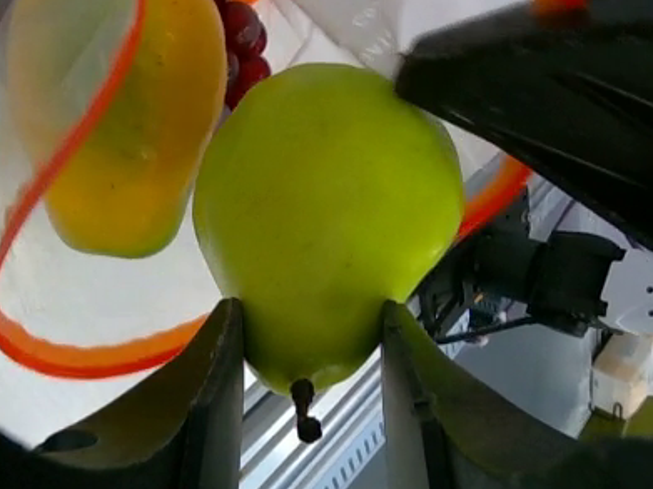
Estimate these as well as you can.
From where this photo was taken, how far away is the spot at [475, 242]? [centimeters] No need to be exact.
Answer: Approximately 63 centimeters
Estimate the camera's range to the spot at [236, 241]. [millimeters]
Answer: Approximately 146 millimeters
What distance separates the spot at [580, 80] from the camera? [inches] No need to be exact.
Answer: Approximately 5 inches
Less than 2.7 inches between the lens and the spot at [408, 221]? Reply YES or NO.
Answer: NO
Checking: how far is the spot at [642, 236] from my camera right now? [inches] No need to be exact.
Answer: Approximately 6 inches
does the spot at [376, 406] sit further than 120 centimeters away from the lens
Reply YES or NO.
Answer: NO
